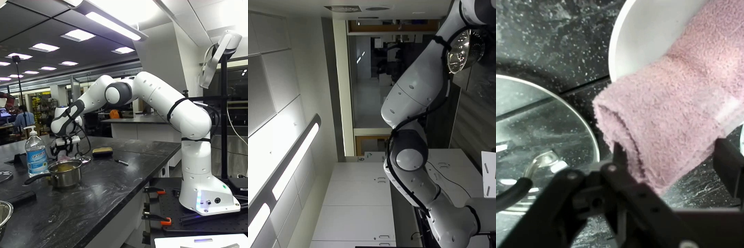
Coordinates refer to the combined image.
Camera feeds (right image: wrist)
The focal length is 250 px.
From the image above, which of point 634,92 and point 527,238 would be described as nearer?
point 527,238

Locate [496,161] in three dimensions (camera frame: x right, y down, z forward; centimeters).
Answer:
(-12.6, 3.8, 25.8)

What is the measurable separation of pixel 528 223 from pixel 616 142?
0.076 metres

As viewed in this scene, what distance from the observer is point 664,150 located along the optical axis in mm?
148

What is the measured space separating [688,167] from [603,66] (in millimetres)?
104

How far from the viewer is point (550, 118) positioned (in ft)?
0.757

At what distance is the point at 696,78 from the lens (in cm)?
16.9

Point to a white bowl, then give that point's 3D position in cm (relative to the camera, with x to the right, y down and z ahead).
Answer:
(642, 38), at (1.5, -5.8, 17.1)

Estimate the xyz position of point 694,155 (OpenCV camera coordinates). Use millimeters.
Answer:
(46, 19, 156)

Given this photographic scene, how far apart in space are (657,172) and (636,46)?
0.086 m

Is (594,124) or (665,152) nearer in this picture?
(665,152)

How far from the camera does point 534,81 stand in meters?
0.209

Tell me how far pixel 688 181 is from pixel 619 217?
0.203 m

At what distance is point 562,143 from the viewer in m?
0.248

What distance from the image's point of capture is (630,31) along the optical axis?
0.162 meters

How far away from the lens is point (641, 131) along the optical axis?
0.482 feet

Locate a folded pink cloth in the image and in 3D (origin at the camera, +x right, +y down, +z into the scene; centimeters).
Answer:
(676, 100), at (3.6, -1.5, 16.0)

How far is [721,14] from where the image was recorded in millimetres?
163

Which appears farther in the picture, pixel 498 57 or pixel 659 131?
pixel 498 57
